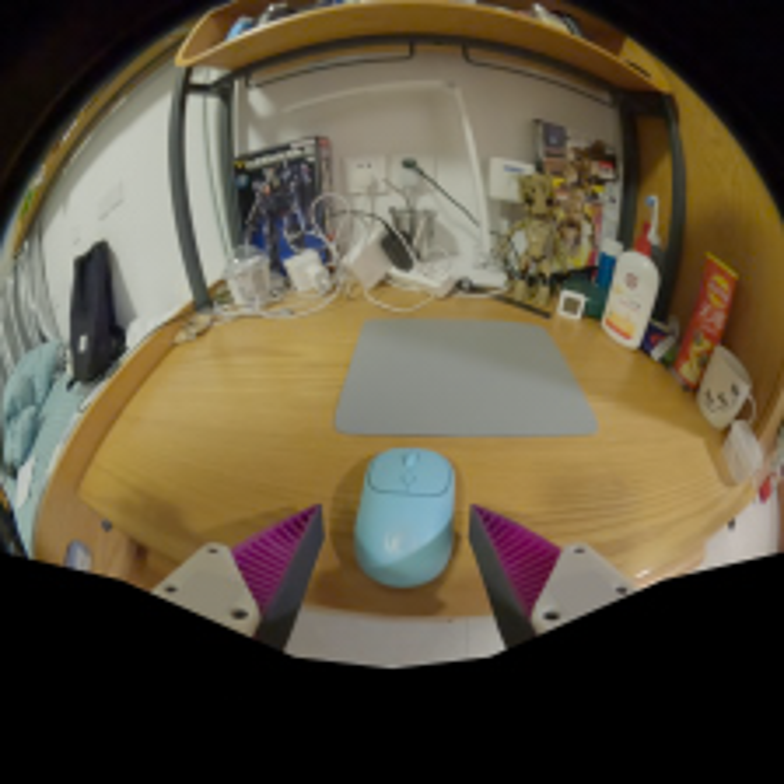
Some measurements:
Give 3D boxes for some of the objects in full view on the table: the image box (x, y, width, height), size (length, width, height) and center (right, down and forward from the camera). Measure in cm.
light blue computer mouse: [354, 448, 101, 140]; [9.9, 6.1, 3.5]; [1.0, 8.2, 19.2] cm

